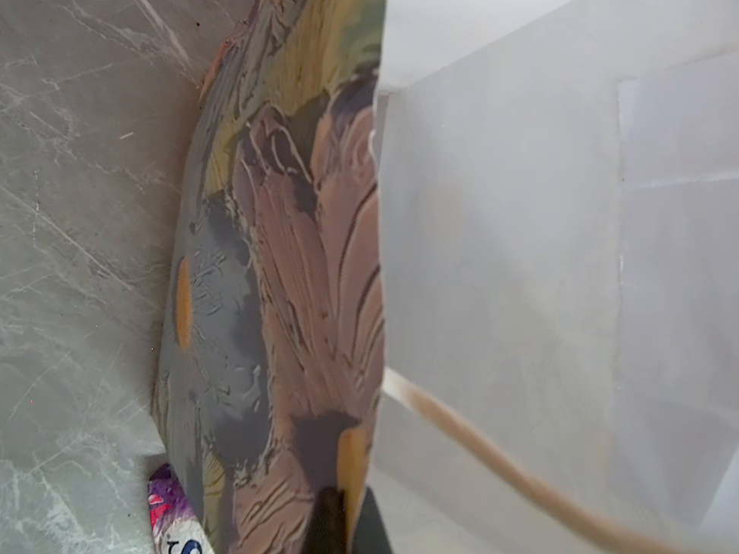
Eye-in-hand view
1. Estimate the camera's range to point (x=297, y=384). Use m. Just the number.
0.108
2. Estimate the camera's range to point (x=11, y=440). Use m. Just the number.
0.279
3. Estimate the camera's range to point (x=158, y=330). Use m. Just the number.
0.312
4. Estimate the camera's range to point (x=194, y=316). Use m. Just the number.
0.179
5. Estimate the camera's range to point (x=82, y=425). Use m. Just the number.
0.295
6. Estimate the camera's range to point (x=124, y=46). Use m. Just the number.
0.296
